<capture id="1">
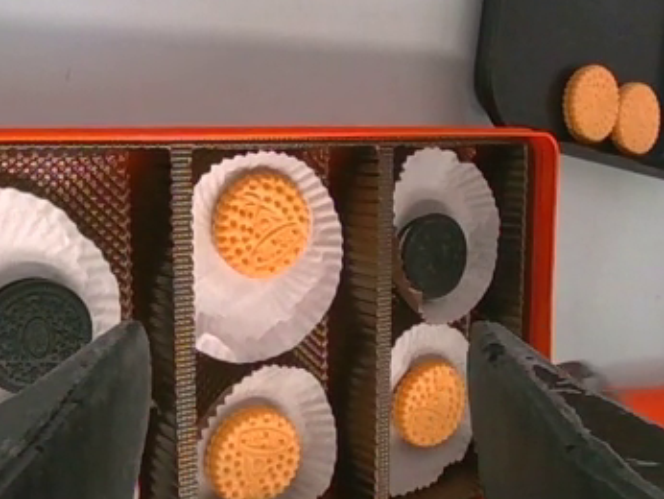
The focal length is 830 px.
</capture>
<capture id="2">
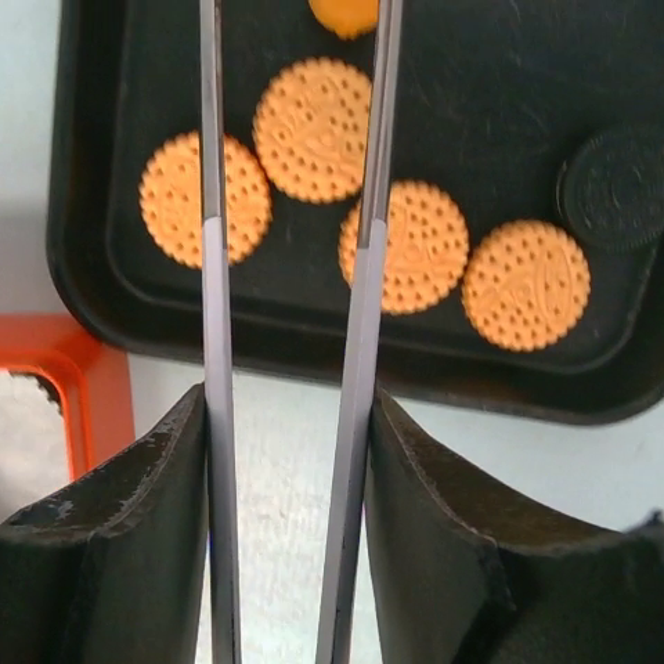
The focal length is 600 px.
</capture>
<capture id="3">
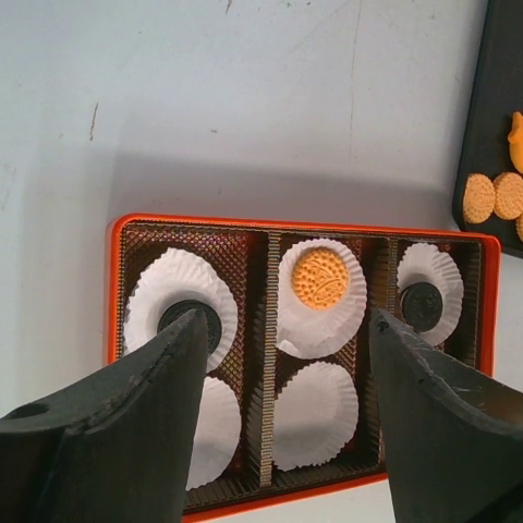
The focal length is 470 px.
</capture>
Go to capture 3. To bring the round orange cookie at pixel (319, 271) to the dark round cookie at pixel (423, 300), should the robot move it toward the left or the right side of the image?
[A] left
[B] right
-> B
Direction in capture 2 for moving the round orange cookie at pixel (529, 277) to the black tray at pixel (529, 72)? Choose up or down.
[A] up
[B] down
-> A
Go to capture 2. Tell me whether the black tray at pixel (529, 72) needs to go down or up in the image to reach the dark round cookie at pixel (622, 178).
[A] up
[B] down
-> B
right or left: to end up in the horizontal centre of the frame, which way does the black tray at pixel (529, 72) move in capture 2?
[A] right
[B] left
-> B
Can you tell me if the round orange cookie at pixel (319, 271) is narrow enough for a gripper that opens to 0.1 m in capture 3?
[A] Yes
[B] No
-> A
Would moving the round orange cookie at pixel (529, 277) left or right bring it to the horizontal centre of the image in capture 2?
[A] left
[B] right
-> A
